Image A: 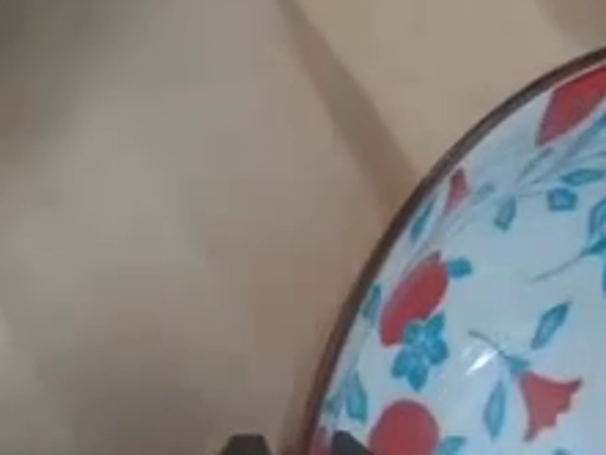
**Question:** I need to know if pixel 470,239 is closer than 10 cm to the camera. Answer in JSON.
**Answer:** {"result": false}

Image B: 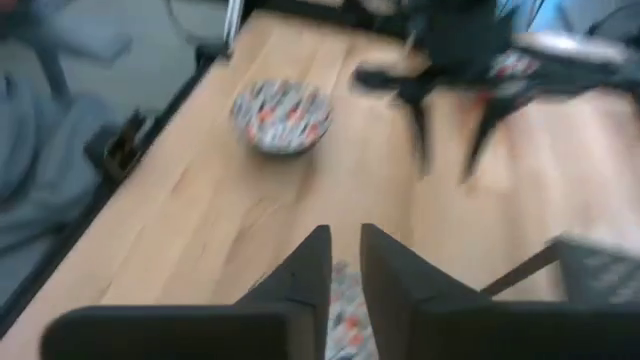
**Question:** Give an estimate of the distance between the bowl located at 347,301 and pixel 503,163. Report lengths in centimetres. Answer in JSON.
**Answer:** {"result_cm": 31.3}

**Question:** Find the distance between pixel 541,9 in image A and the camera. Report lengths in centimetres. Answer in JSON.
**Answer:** {"result_cm": 21.1}

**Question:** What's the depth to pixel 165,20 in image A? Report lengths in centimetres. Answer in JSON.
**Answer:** {"result_cm": 19.9}

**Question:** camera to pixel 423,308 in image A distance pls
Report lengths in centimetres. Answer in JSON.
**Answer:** {"result_cm": 13.0}

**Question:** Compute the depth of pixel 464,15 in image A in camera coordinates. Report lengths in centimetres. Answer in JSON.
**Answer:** {"result_cm": 20.9}

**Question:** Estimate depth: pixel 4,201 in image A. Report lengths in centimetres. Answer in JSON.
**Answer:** {"result_cm": 19.2}

